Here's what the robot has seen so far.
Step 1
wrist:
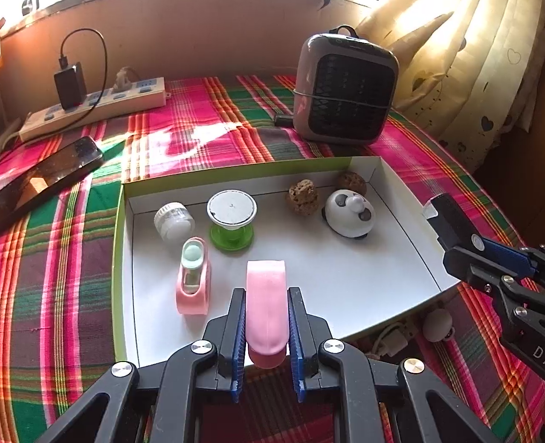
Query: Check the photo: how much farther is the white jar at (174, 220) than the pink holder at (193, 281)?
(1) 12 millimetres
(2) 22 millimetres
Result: (2) 22 millimetres
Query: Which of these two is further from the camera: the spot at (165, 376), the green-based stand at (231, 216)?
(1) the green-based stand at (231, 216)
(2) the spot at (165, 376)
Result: (1) the green-based stand at (231, 216)
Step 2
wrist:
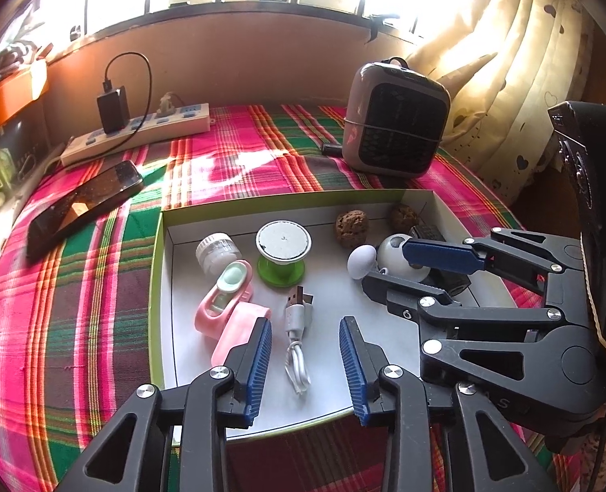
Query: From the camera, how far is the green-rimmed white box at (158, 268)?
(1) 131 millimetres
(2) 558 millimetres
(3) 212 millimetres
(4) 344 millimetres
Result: (1) 131 millimetres
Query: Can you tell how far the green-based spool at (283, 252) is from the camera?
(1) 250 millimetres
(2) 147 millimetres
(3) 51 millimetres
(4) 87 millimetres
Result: (2) 147 millimetres
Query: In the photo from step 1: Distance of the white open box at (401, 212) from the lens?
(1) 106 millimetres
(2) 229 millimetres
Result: (2) 229 millimetres
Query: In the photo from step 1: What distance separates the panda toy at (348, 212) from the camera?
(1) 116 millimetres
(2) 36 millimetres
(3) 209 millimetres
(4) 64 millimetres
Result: (3) 209 millimetres
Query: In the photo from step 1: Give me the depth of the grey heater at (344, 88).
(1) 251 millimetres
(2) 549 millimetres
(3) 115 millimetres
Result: (1) 251 millimetres
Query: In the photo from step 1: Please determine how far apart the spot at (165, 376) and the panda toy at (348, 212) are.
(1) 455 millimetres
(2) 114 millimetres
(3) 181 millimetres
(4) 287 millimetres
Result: (3) 181 millimetres
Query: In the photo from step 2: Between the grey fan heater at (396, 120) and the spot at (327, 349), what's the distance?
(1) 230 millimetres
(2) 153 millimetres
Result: (1) 230 millimetres
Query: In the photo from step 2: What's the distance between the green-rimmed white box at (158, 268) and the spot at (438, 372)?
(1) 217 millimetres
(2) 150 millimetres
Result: (2) 150 millimetres
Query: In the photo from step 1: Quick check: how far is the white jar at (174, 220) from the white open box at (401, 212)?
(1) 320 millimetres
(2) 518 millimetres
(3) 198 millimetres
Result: (3) 198 millimetres
